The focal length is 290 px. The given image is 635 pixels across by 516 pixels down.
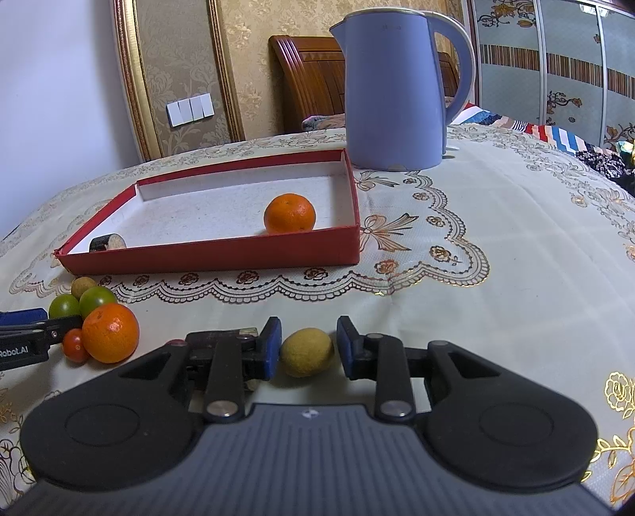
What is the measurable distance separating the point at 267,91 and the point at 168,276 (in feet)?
3.814

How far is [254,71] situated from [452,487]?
1.339 metres

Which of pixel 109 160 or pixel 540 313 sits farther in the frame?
pixel 109 160

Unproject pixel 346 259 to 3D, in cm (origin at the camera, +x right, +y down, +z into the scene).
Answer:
(2.9, 0.6, 22.0)

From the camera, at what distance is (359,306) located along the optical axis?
18.6cm

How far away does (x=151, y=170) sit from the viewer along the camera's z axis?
1.942 feet

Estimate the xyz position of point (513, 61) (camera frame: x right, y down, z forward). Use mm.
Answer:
(2250, -2088, 2147)

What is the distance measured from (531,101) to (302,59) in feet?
9.259

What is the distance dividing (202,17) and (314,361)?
121.4cm

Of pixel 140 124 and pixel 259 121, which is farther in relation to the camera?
pixel 259 121

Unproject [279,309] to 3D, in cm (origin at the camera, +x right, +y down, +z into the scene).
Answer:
(-1.9, 3.9, 19.5)

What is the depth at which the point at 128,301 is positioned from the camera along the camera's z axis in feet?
0.716

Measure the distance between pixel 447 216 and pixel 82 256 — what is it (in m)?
0.362

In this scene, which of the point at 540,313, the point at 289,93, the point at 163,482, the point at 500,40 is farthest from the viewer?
the point at 500,40

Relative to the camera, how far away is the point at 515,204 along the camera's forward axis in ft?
0.890

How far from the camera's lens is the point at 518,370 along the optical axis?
0.403ft

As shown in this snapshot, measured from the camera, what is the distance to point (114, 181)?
1.926ft

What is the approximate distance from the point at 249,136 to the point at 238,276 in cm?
109.4

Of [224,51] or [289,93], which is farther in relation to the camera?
[289,93]

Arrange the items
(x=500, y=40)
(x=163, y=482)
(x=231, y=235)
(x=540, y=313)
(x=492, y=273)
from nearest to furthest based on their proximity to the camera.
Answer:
(x=163, y=482) < (x=540, y=313) < (x=492, y=273) < (x=231, y=235) < (x=500, y=40)

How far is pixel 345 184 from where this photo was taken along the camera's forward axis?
13.46 inches

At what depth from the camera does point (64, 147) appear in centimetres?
73.3

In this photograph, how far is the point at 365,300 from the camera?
190 millimetres
